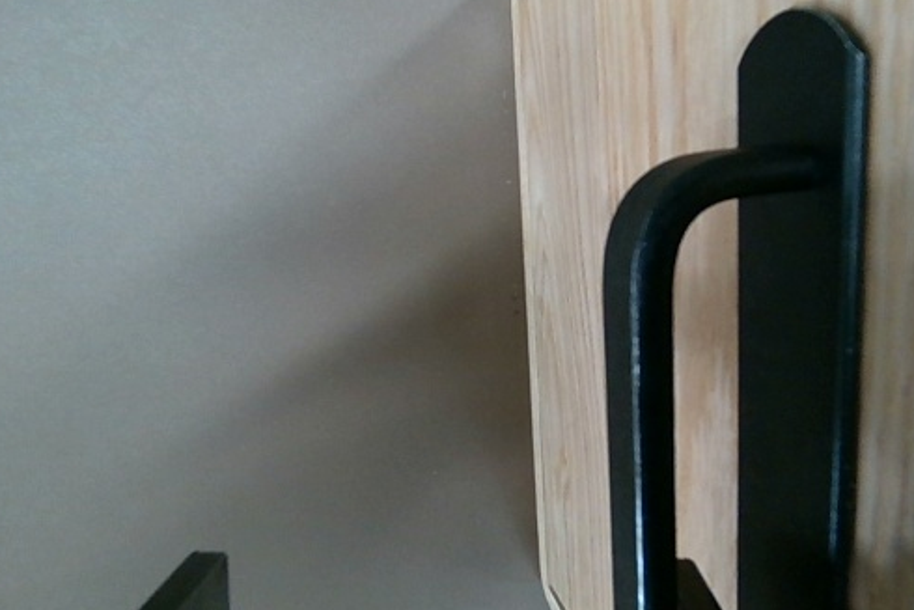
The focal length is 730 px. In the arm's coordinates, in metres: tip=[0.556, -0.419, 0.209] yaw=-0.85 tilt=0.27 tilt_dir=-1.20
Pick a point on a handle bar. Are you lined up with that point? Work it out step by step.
Handle bar: at (638, 457)
Going straight down, the gripper lands at: (355, 305)
Offset right in the picture ~ 0.024 m
Offset up in the picture ~ 0.038 m (measured in the arm's xy plane; from this camera angle, the point appears below the landing spot)
Picture right, in the arm's axes = (cos(yaw), sin(yaw)) = (cos(-0.85), sin(-0.85)) = (0.660, -0.751)
Picture up, in the arm's axes = (-sin(yaw), cos(yaw)) = (0.751, 0.660)
Move = offset right * picture right + offset up * picture up = 0.024 * (0.660, -0.751) + 0.038 * (0.751, 0.660) = (0.044, 0.007) m
New position = tip + move = (0.556, -0.419) + (0.044, 0.007) = (0.600, -0.412) m
Length of the move = sqrt(0.044**2 + 0.007**2) = 0.045 m
Lined up (within 0.02 m)? 0.045 >= 0.02, so no
